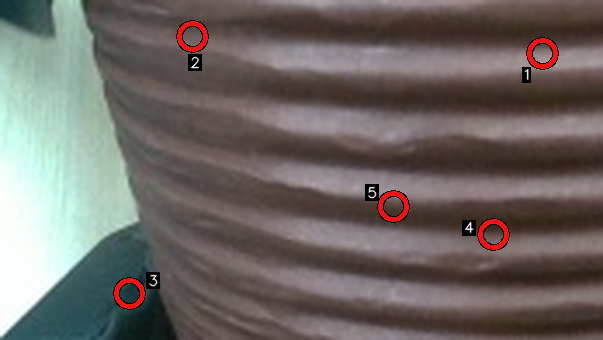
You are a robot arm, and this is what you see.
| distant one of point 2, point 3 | Point 3. |
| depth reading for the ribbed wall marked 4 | 0.048 m. |
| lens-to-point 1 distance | 0.043 m. |
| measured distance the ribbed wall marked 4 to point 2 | 0.023 m. |
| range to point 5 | 0.049 m. |
